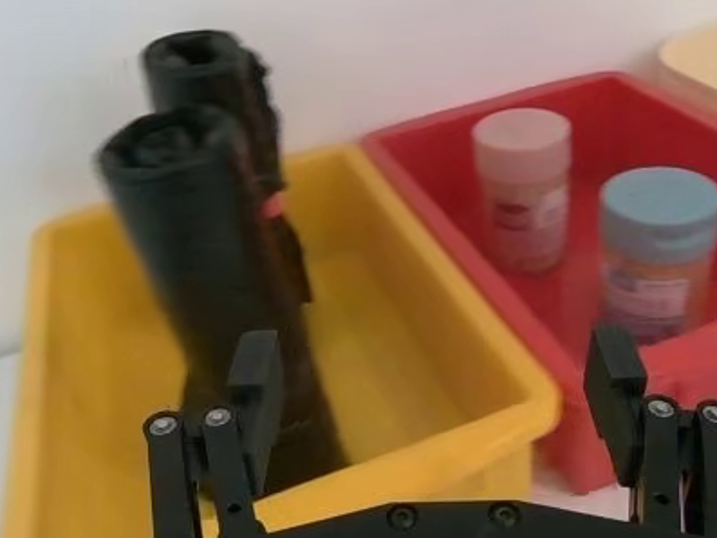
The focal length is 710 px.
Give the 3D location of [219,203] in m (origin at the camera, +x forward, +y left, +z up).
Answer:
(0.214, 0.040, 0.019)

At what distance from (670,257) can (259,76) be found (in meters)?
0.189

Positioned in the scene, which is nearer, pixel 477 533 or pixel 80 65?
pixel 477 533

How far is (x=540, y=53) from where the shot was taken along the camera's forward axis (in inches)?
17.54

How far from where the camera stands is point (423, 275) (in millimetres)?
321

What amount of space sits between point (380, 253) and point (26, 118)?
0.185 meters

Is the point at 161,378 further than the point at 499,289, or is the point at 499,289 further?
the point at 161,378

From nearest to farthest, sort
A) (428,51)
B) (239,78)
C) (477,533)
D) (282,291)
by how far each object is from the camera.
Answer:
(477,533), (282,291), (239,78), (428,51)

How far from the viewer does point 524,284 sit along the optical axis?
0.400 meters

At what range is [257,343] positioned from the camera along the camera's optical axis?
0.172 meters

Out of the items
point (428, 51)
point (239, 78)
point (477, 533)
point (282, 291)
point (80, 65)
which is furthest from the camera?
point (428, 51)

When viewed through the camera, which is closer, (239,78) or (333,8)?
(239,78)

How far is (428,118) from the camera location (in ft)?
1.407

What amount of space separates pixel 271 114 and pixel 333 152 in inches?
4.02

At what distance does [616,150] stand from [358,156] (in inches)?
7.06

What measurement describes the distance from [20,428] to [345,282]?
0.200 meters

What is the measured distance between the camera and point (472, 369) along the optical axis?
289 millimetres

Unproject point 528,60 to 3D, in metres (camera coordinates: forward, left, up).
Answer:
(0.445, -0.107, 0.131)

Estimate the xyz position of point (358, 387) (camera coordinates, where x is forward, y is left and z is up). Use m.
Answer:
(0.348, 0.000, -0.058)

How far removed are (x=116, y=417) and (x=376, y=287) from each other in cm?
15.4

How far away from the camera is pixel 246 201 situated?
22.4 cm

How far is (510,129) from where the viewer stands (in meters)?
0.379

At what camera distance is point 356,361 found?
0.363m
